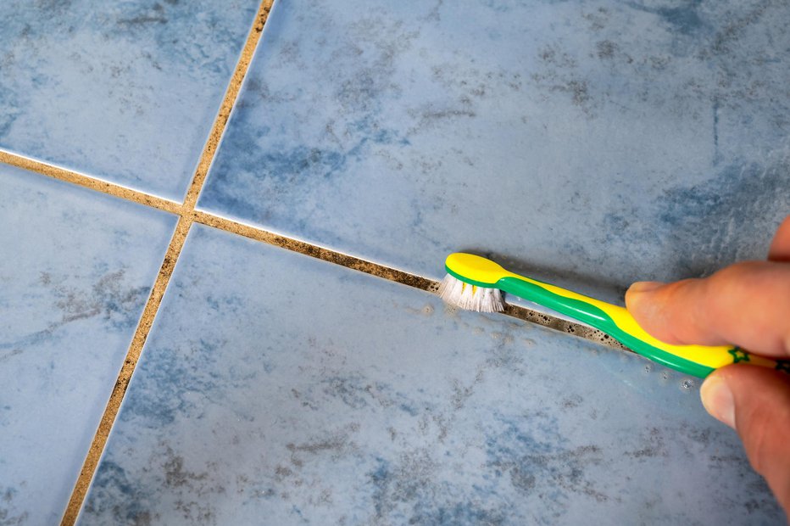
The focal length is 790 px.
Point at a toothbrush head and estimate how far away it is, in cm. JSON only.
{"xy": [472, 283], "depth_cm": 24.0}
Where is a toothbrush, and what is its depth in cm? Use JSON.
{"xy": [596, 313], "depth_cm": 22.9}
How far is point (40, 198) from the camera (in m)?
0.26
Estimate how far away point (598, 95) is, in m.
0.26
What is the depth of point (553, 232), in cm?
25.2
